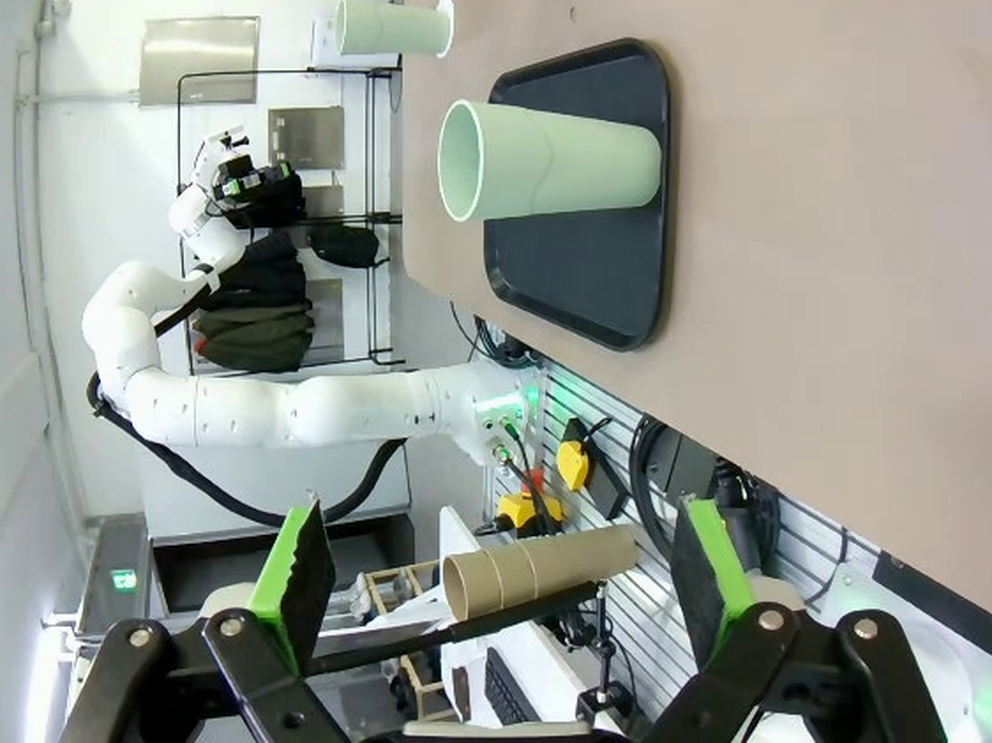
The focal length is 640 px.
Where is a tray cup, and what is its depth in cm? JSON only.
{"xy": [553, 161], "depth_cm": 42.6}
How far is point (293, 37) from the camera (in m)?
3.88
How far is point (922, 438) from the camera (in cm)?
28.6
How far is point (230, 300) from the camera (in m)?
3.77
